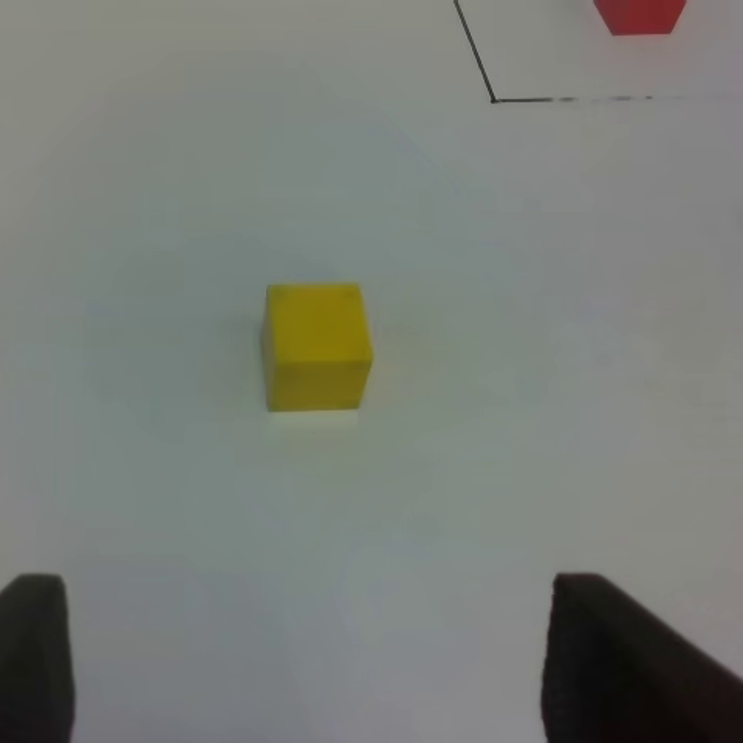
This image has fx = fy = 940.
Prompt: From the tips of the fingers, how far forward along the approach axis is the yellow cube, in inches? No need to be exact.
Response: 10

